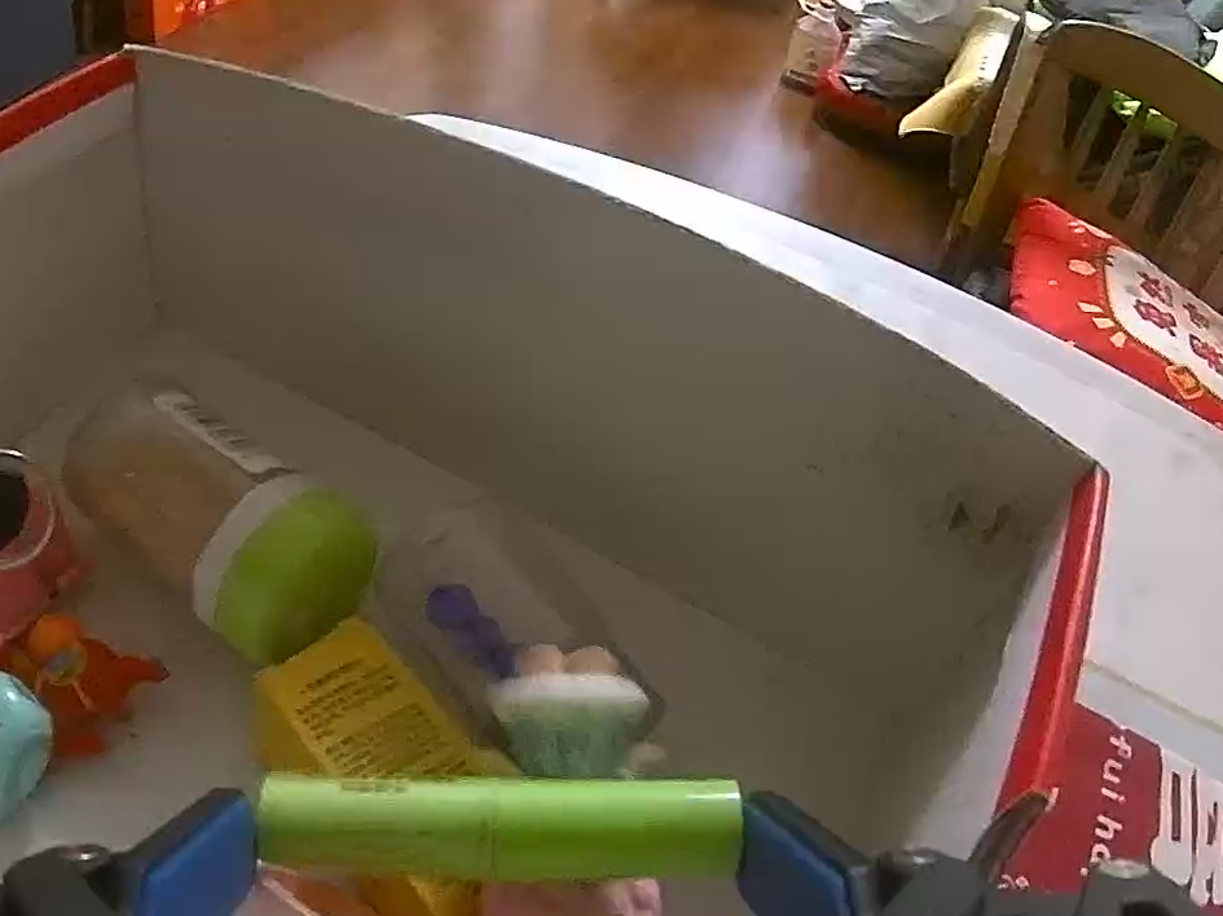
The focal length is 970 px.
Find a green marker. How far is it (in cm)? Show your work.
Pixel: (444, 828)
Edges: (498, 880), (500, 779)
Size in the image = sqrt((500 - 498)^2 + (880 - 779)^2) = 101 px
Actual size ≈ 1.5 cm
Distance = focal length * actual size / size in the image = 970 * 1.5 / 101 = 14.4 cm
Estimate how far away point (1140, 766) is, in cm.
25.2
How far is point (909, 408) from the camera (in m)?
0.189
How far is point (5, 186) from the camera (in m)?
0.218
